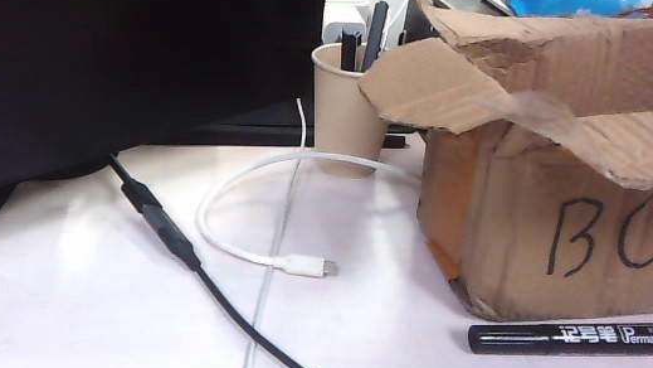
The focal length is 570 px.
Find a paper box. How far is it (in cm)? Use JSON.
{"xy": [536, 106], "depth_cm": 25.7}
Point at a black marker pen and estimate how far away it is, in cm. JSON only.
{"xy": [529, 339], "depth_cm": 30.3}
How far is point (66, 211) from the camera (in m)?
0.406
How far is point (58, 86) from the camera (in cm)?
34.2
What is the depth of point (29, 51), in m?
0.321
